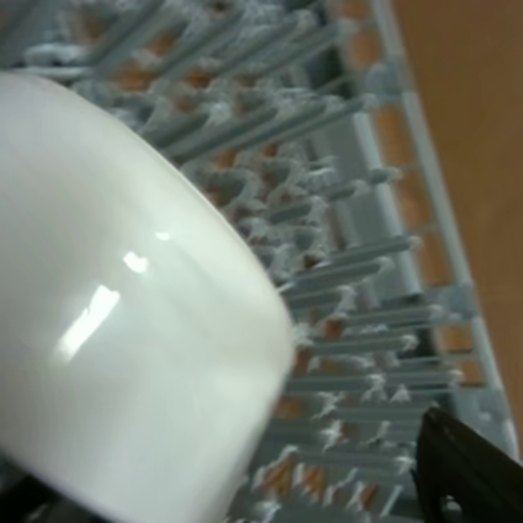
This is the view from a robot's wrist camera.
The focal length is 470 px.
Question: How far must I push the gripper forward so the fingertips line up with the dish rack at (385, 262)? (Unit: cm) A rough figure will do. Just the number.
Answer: 29

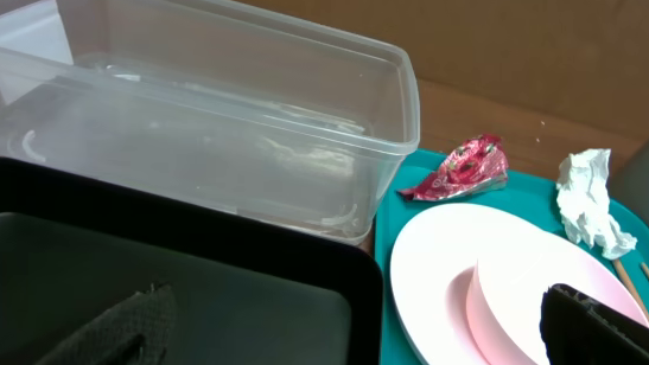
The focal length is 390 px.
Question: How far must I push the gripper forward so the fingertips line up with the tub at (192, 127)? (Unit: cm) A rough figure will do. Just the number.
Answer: 16

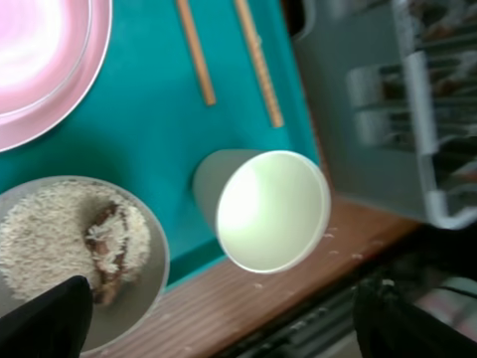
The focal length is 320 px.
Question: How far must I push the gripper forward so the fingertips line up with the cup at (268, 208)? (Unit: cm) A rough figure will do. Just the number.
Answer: 15

